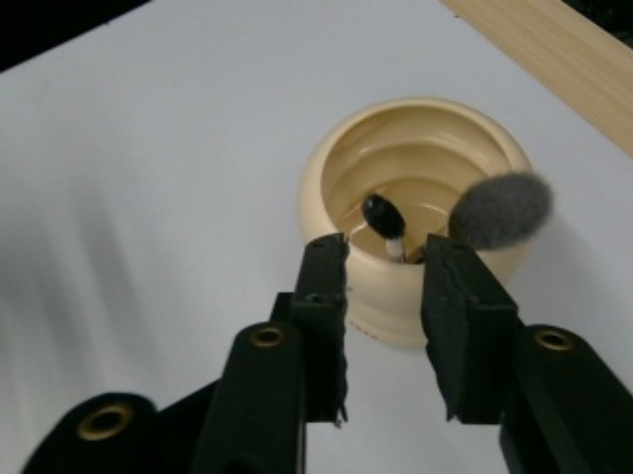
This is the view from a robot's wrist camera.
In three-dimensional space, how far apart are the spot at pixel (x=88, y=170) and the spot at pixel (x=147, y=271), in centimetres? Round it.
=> 11 cm
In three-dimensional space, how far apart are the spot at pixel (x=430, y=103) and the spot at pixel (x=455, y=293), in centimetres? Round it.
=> 13 cm
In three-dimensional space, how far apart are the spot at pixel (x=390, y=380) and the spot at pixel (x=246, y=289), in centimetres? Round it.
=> 11 cm
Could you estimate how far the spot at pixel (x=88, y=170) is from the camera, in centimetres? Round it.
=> 34 cm
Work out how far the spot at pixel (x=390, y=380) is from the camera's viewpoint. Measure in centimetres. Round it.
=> 24 cm
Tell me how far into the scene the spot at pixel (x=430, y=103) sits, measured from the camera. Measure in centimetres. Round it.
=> 19 cm
